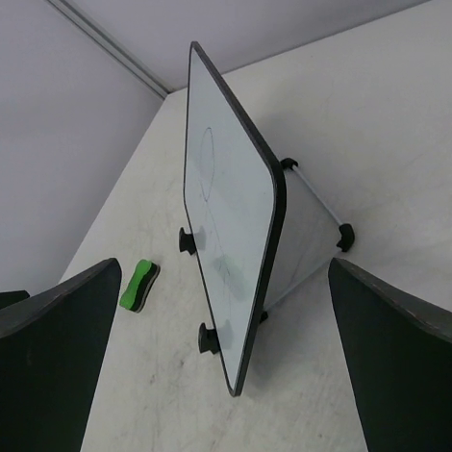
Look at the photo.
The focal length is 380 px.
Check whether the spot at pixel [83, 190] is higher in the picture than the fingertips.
yes

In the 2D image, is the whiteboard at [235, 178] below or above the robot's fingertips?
above

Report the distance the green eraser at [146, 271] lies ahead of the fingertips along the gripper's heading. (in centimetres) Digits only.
19.7

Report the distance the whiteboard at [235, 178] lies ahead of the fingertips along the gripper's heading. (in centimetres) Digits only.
10.6

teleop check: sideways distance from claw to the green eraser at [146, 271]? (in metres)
left: 0.108

